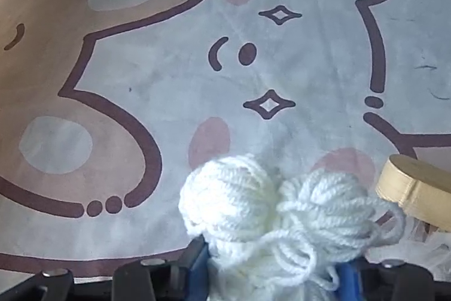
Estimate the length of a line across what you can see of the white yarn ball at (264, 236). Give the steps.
Actual size ≈ 5.4 cm
Endpoints: (187, 179), (335, 288)
Size in pixels = sqrt((335 - 187)^2 + (288 - 179)^2) = 184 px
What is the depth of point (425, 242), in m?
0.244
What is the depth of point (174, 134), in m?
0.317
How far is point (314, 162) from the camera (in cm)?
31.0
